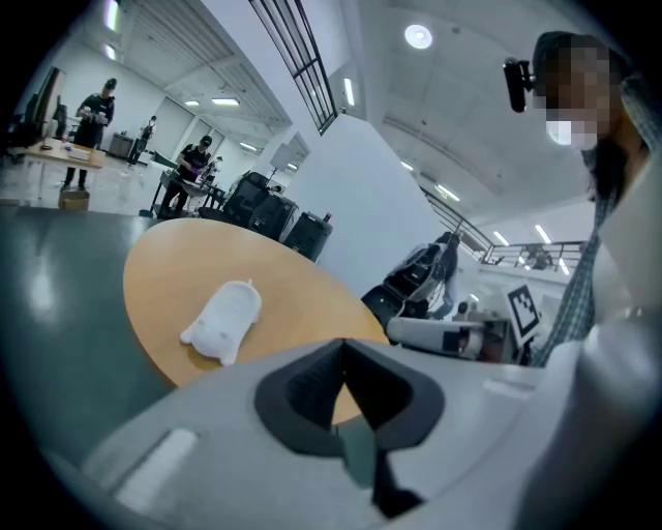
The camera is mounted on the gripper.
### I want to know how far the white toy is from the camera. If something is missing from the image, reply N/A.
0.19 meters.

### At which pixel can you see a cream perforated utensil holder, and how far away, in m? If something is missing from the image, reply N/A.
N/A

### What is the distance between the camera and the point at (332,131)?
2.58 meters.

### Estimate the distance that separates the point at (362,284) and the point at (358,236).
0.81 meters.

